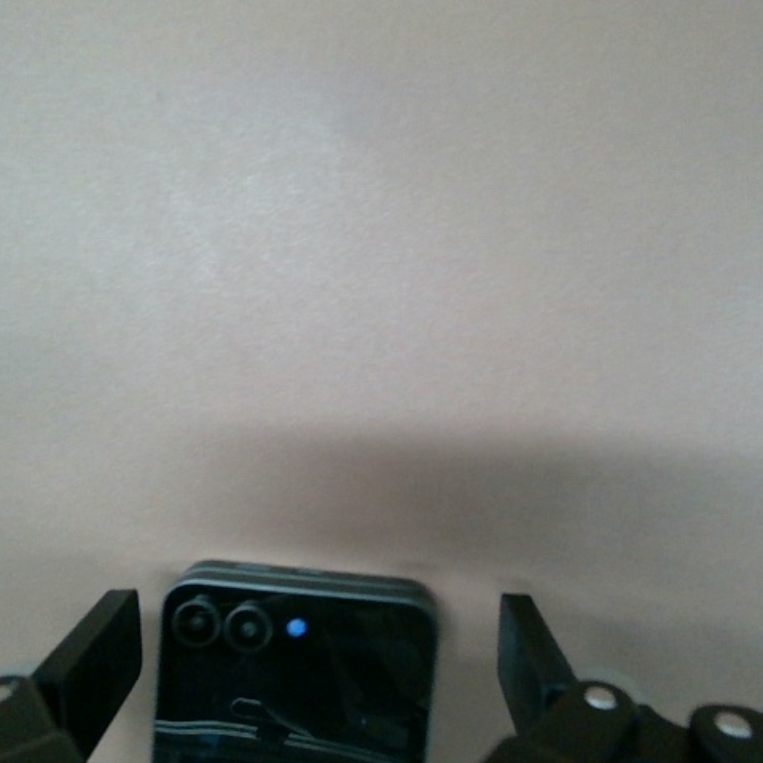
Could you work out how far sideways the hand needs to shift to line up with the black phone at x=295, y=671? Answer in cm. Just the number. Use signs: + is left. 0.7
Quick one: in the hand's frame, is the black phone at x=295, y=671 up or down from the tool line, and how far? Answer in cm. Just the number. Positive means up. -1.3
